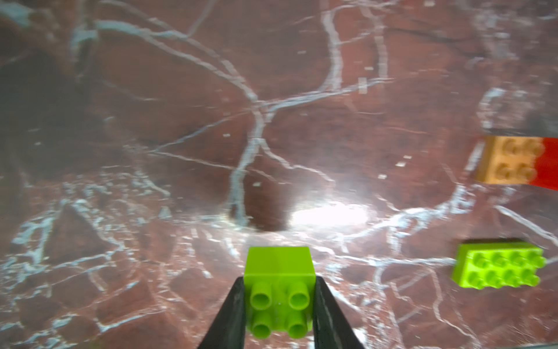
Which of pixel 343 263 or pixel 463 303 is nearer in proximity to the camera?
pixel 343 263

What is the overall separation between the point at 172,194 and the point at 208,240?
1.54 inches

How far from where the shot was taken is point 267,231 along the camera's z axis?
14.3 cm

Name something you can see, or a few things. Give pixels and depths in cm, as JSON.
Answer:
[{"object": "marble table", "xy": [151, 150], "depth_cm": 12.4}, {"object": "small lime green lego brick", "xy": [279, 272], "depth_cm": 8.5}]

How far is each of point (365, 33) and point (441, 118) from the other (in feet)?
0.252

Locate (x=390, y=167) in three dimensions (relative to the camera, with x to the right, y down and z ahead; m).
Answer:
(0.081, -0.004, 0.141)

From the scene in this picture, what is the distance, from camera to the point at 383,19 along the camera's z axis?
119 millimetres

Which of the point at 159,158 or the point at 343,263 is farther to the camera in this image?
the point at 343,263

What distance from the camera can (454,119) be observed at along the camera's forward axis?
0.451ft

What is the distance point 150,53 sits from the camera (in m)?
0.112

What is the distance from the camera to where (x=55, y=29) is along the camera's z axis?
10.6cm

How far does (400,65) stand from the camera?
126 mm

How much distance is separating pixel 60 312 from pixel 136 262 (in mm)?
68

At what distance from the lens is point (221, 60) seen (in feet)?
0.381

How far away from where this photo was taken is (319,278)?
0.089m

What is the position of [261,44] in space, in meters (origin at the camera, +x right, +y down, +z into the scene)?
(-0.010, -0.072, 0.116)

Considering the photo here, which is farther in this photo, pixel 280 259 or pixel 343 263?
pixel 343 263

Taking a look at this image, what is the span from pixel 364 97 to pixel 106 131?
0.164 metres
